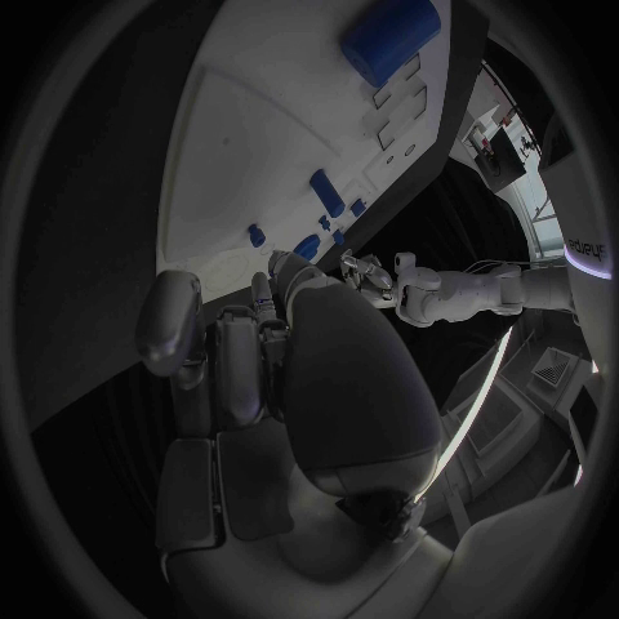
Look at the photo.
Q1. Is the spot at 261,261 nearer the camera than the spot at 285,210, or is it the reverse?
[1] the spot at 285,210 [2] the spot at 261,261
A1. [1] the spot at 285,210

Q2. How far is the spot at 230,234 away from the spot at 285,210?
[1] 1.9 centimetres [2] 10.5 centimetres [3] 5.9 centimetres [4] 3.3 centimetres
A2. [3] 5.9 centimetres

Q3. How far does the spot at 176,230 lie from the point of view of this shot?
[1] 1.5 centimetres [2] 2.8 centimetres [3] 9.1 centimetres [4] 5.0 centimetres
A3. [3] 9.1 centimetres

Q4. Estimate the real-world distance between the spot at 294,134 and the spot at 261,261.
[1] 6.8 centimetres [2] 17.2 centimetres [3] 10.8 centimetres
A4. [2] 17.2 centimetres

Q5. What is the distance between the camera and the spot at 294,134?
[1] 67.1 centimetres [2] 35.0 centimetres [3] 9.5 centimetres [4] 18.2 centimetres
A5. [3] 9.5 centimetres

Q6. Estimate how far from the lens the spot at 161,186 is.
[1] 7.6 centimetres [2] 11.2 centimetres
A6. [1] 7.6 centimetres

